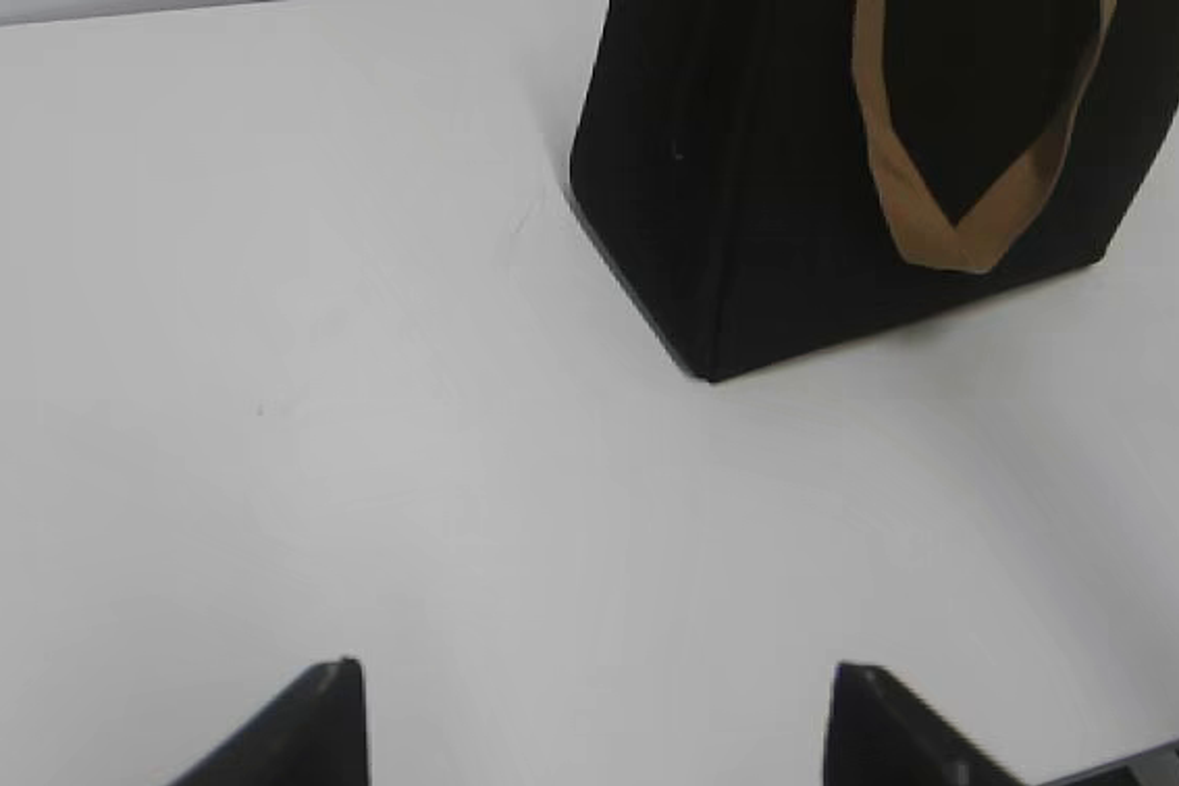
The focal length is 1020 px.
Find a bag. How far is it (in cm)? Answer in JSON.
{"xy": [809, 175], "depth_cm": 40.8}
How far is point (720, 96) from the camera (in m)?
0.394
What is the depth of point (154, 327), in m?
0.462
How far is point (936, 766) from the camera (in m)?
0.092
